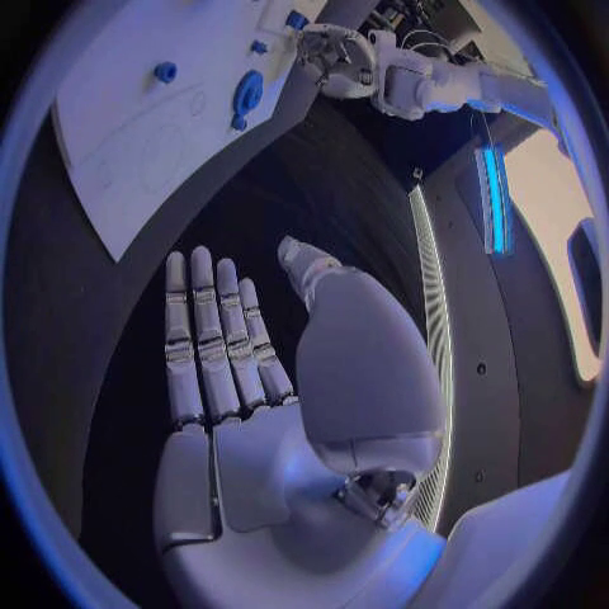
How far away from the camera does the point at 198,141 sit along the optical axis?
0.526 ft

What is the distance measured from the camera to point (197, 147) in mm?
166

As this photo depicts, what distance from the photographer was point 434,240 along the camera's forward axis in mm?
1663

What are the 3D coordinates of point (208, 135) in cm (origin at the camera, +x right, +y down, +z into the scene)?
(-12.3, -18.4, 17.0)

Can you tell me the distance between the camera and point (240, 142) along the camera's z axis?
28.3cm

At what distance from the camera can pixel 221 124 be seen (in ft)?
0.591

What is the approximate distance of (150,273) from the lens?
21.6 cm

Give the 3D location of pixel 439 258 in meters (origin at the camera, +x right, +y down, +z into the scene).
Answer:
(1.553, -0.417, 1.510)

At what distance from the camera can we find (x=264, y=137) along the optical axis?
1.227ft

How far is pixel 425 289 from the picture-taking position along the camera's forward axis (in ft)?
4.764

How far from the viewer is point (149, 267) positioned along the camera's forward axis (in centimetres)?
20.5
